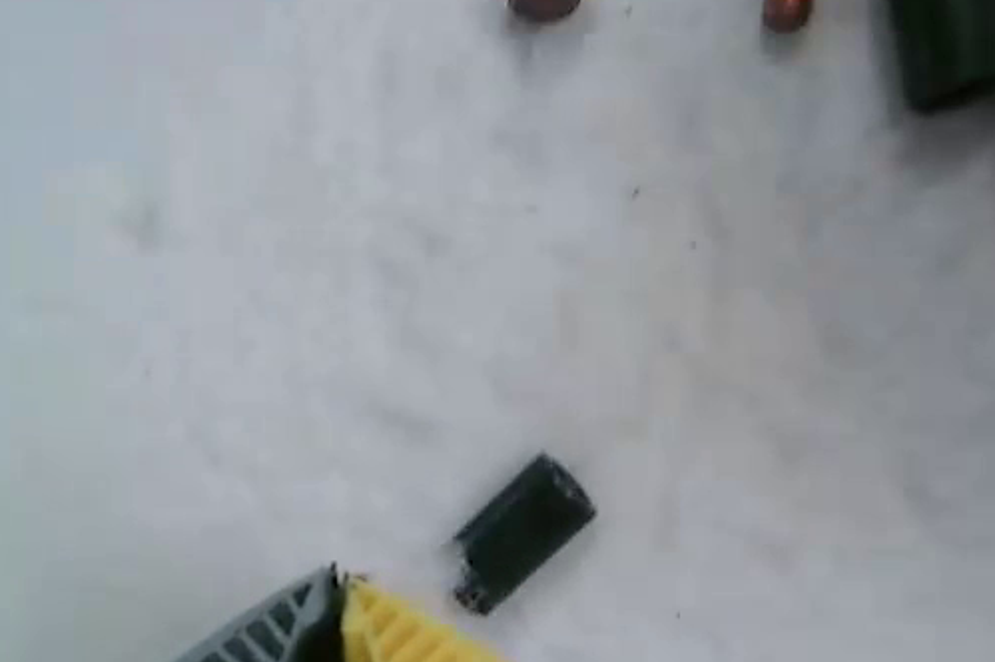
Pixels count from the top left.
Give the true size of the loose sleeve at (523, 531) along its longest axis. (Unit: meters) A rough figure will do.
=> Roughly 0.03 m at its longest.
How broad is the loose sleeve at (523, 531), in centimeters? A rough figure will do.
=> My estimate is 2 cm.
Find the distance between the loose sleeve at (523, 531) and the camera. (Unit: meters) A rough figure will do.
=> It's roughly 0.19 m from the lens.
